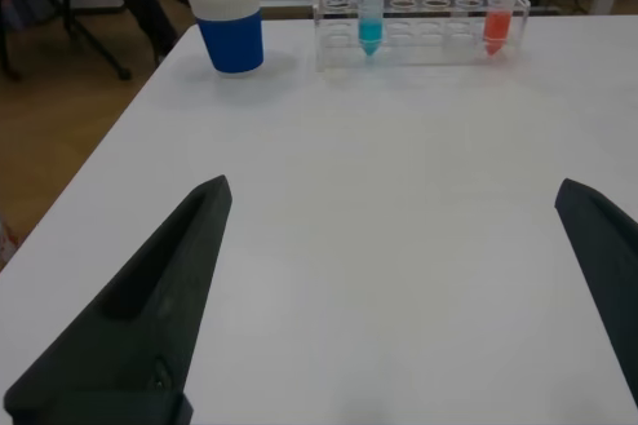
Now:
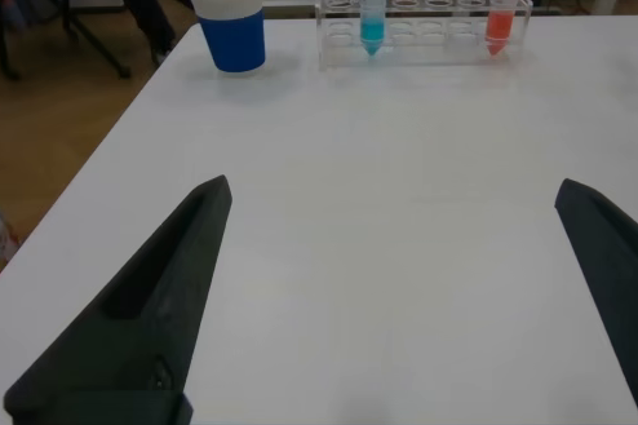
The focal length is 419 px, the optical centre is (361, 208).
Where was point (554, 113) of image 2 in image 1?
[552, 113]
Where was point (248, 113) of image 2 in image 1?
[246, 113]
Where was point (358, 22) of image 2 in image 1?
[356, 23]
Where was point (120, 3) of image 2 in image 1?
[120, 3]
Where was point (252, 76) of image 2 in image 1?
[250, 77]
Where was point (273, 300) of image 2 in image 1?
[271, 301]
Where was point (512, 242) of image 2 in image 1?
[510, 242]
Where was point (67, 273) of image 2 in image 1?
[65, 274]
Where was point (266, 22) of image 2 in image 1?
[264, 23]
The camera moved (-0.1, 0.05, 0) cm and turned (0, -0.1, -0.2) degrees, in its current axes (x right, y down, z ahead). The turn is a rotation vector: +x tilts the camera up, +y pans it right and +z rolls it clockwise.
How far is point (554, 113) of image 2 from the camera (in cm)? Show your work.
In image 1: (552, 113)
Lens distortion: small
With the camera's turn undone = (552, 113) rotated by (0, 0.1, 0.2) degrees = (553, 114)
Shift in x = 553 - 554 = -1 px, too small to triangulate
Depth ~ 42.7 cm
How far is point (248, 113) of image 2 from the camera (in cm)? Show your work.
In image 1: (246, 113)
Lens distortion: small
With the camera's turn undone = (246, 113) rotated by (0, 0.1, 0.2) degrees = (247, 113)
Shift in x = 247 - 248 = -1 px, too small to triangulate
Depth ~ 43.0 cm
